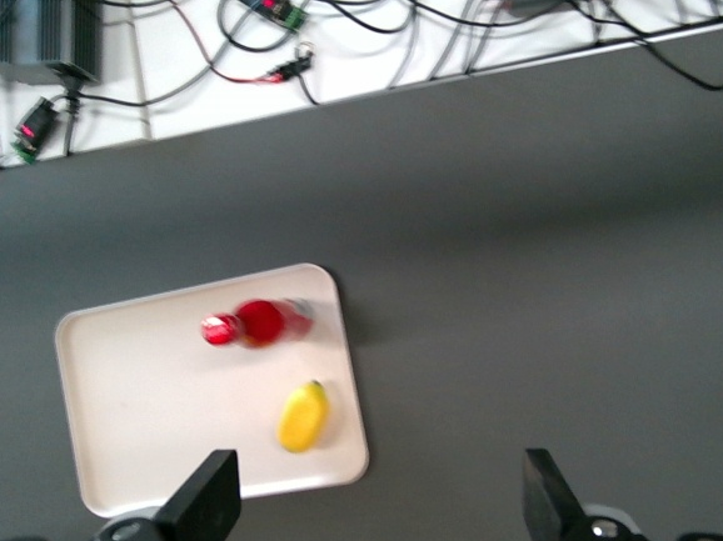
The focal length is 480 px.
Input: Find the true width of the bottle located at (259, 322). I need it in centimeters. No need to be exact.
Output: 5 cm
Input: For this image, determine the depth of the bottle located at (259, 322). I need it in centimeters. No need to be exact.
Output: 48 cm
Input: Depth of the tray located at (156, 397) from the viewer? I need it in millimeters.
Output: 600 mm
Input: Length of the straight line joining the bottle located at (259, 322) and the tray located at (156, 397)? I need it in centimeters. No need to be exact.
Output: 23 cm
